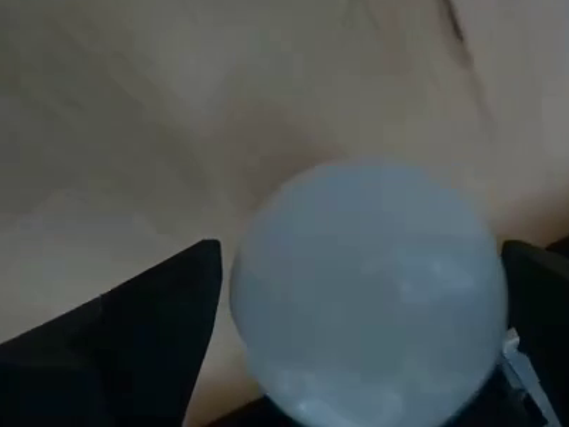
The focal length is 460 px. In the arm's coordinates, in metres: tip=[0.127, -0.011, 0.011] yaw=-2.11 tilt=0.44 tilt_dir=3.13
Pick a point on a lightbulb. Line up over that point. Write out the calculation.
Lightbulb: pixel (356, 292)
Going straight down, the gripper lands at: (340, 194)
Gap right in the picture ~ -0.008 m (as if seen from straight overhead; perspective puts the point's pixel right of the landing spot)
Gap up in the picture ~ 0.013 m (as if seen from straight overhead; perspective puts the point's pixel below the landing spot)
Picture right, in the arm's axes = (cos(yaw), sin(yaw)) = (cos(-2.11), sin(-2.11)) = (-0.513, -0.858)
Picture up, in the arm's axes = (-sin(yaw), cos(yaw)) = (0.858, -0.513)
Move = gap right * picture right + gap up * picture up = -0.008 * (-0.513, -0.858) + 0.013 * (0.858, -0.513) = (0.015, 0.000) m
New position = tip + move = (0.127, -0.011) + (0.015, 0.000) = (0.142, -0.011) m
Distance to move = sqrt(0.015**2 + 0.000**2) = 0.015 m
Already lined up (within 0.02 m)? 0.015 < 0.02, so yes
